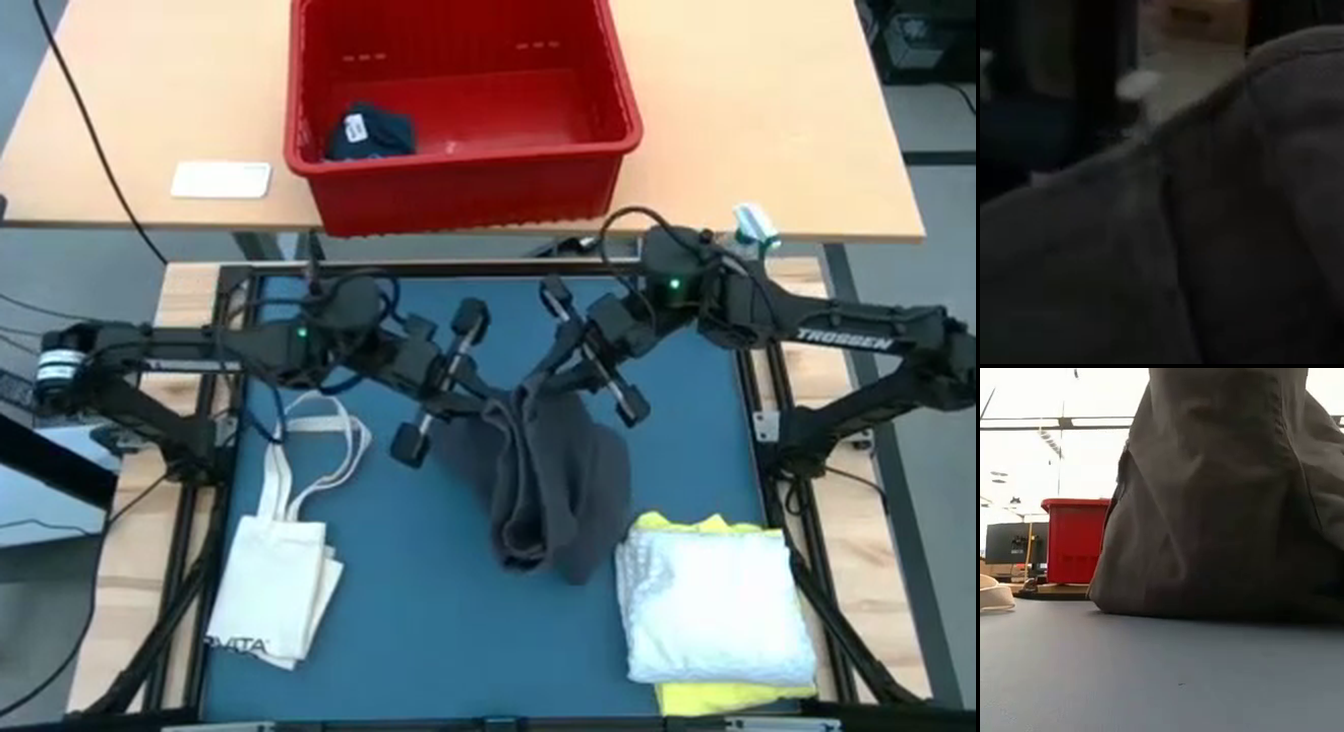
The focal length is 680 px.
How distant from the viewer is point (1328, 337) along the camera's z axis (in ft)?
0.294

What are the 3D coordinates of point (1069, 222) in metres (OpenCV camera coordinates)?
(-0.014, 0.007, 0.117)

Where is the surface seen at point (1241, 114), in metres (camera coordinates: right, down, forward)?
(0.012, -0.010, 0.101)

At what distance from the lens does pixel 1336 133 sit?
0.093 meters

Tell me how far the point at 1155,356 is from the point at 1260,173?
3.3 cm

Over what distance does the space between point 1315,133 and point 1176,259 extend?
0.030 metres

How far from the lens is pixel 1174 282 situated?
107mm

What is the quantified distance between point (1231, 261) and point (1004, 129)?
228.7cm

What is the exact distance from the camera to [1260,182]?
0.325 ft

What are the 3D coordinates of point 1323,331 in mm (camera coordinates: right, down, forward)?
(22, 21, 91)

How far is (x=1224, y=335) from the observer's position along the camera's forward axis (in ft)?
0.334

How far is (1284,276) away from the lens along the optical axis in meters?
0.096

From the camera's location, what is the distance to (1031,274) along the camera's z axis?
120mm

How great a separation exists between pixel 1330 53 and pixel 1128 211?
4.0cm

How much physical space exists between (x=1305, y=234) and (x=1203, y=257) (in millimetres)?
18

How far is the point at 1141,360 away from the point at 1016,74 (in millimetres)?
2747

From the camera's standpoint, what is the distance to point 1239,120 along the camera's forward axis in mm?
101

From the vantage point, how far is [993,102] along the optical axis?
101.38 inches
